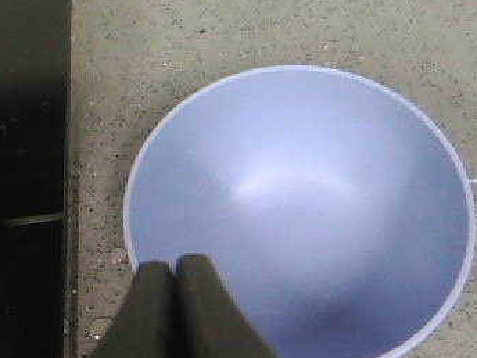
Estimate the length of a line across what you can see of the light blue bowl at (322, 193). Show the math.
True size ≈ 15.0 cm
Opposite edges: (170, 114), (452, 308)
Size in pixels = √((452 - 170)² + (308 - 114)²) = 342 px
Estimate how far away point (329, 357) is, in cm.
28.3
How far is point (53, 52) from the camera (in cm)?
45.7
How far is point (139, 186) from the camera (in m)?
0.318
